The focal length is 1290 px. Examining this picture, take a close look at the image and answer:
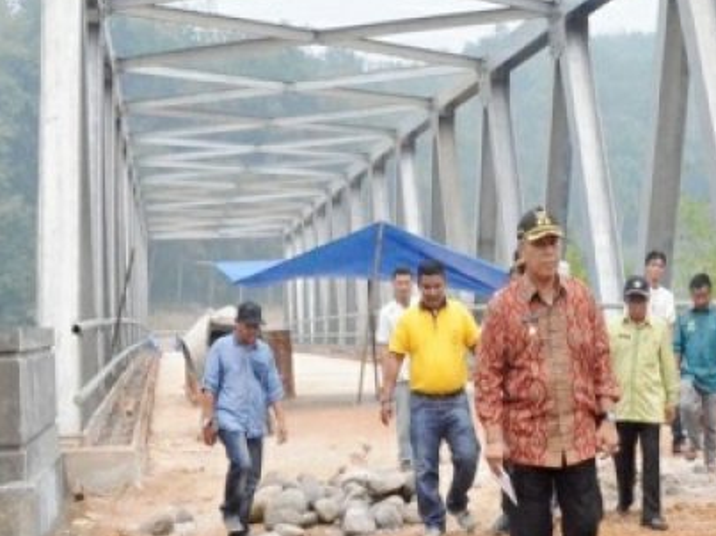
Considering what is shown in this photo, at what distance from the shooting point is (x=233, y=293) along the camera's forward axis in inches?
3068

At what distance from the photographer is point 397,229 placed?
15.1 metres

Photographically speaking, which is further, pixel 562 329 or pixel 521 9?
pixel 521 9

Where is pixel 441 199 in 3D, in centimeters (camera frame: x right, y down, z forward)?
(144, -118, 2229)

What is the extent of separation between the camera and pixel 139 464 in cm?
919

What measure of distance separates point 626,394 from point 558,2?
9.38 metres

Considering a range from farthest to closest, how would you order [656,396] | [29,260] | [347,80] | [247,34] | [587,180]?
[29,260], [347,80], [247,34], [587,180], [656,396]

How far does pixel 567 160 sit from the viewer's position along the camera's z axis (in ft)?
53.0

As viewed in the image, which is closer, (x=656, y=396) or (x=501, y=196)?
(x=656, y=396)

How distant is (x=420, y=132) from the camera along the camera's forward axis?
2504cm

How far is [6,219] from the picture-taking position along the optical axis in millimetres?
63308

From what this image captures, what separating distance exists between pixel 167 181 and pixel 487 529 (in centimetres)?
2464

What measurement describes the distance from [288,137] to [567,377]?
218 feet

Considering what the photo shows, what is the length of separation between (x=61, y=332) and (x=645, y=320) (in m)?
4.89

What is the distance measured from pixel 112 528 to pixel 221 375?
1.37 m

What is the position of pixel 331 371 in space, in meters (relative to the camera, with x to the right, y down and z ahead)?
(-0.49, 1.94, 24.19)

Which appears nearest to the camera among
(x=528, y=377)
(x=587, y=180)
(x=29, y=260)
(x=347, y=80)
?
(x=528, y=377)

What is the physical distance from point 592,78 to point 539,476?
1177 centimetres

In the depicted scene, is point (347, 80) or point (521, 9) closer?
point (521, 9)

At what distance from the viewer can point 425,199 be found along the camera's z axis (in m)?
42.3

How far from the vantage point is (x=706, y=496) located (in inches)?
312

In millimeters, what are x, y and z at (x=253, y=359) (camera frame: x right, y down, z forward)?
(-590, 521, 7422)

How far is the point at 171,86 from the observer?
7851cm
